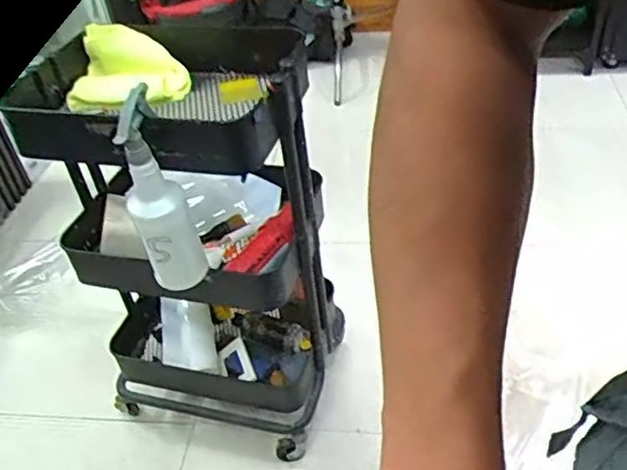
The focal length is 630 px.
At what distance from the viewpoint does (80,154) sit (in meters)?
0.914

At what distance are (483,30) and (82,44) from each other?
0.914 meters

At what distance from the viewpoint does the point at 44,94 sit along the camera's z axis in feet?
3.465

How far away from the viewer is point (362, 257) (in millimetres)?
1849

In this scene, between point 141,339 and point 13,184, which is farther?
point 13,184

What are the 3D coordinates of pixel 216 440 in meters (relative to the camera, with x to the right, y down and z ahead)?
(-0.199, 0.419, 1.292)

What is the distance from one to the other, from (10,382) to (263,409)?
705 mm

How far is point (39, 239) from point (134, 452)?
0.955 m

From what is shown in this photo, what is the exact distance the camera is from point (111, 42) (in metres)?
1.075

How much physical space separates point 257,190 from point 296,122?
0.308 metres

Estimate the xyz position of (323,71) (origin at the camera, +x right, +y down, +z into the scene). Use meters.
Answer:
(0.034, -0.558, 2.161)

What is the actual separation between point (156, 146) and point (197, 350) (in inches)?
20.29

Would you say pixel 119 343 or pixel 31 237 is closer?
pixel 119 343

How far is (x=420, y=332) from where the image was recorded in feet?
0.939

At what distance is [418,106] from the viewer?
0.304m

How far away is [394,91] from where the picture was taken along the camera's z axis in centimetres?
31.8

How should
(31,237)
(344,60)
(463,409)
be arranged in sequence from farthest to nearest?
(344,60) → (31,237) → (463,409)

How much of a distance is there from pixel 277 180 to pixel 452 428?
980 mm

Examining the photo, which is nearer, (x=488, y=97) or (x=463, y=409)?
(x=463, y=409)

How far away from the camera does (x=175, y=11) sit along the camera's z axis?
7.886ft

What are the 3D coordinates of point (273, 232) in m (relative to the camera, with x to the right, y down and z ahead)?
(-0.069, -0.005, 1.080)

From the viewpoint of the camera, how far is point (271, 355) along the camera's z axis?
1320mm

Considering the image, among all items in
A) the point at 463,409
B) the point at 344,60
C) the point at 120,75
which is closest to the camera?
the point at 463,409
